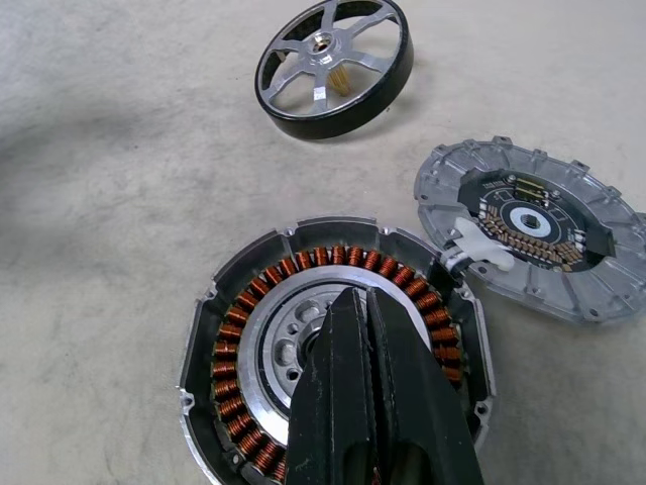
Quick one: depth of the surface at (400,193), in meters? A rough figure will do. 0.17
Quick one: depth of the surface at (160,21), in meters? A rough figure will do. 0.29
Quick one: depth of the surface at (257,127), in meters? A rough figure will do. 0.21
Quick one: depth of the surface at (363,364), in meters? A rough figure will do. 0.07
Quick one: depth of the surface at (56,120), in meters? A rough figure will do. 0.23
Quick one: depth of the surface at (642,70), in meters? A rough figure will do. 0.19
